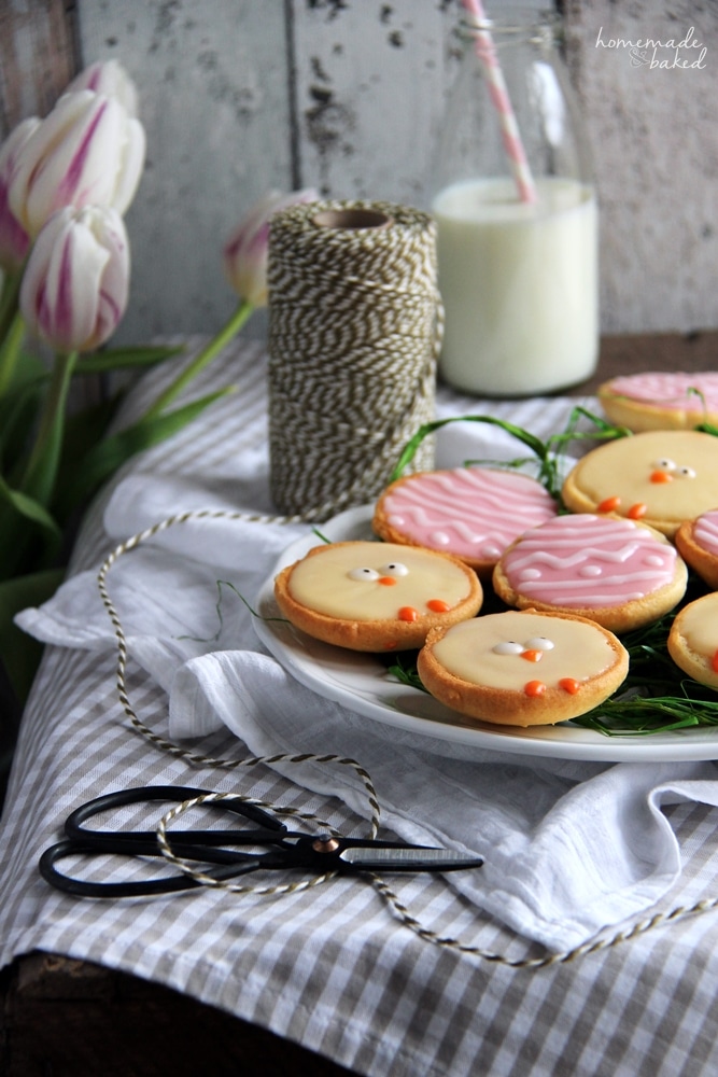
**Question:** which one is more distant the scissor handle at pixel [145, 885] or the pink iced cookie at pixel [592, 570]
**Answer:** pink iced cookie

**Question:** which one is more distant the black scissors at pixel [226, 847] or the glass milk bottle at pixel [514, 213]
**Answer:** glass milk bottle

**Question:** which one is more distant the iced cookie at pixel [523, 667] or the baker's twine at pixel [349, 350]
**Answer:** baker's twine

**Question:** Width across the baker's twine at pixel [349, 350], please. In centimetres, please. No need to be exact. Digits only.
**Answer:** 7

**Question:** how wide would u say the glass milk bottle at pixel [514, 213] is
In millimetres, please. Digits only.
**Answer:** 78

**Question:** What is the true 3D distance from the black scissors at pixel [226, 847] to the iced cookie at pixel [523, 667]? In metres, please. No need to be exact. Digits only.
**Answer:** 0.11

